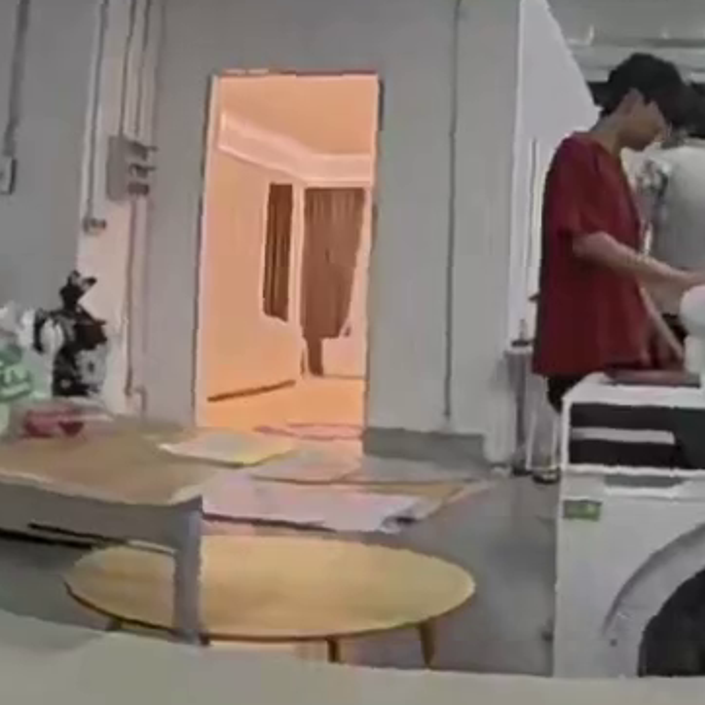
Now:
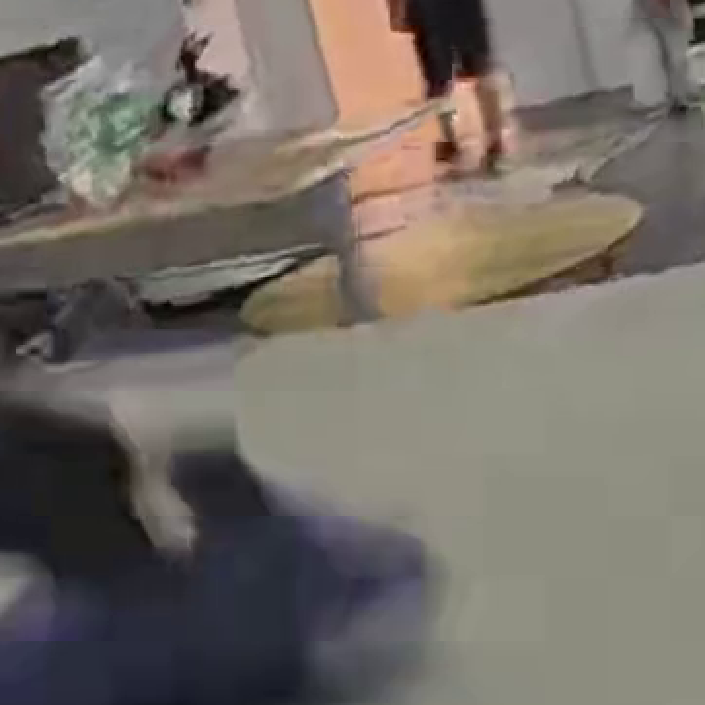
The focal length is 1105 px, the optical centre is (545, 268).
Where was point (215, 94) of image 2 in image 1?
[87, 331]
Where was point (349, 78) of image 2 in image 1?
[214, 348]
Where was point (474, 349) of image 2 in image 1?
out of view
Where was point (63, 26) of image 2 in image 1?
out of view
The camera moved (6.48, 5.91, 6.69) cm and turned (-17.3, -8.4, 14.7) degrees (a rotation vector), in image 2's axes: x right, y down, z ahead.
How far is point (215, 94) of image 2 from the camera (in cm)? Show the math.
Match in image 1: (87, 331)
Lens distortion: too large to triangulate
Depth ≈ 396.5 cm
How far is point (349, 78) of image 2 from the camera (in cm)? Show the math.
Match in image 1: (214, 348)
Lens distortion: too large to triangulate
Depth ≈ 666.8 cm
